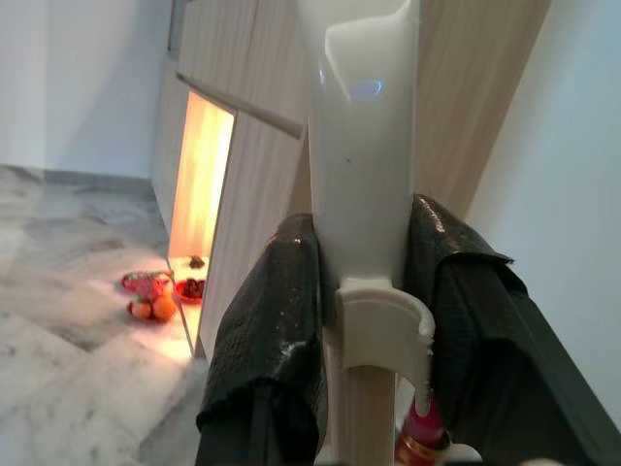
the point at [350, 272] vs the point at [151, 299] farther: point at [151, 299]
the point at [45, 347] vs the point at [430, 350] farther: point at [45, 347]
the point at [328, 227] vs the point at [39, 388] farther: point at [39, 388]
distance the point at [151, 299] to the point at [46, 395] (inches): 16.1
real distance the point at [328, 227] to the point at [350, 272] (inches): 0.4
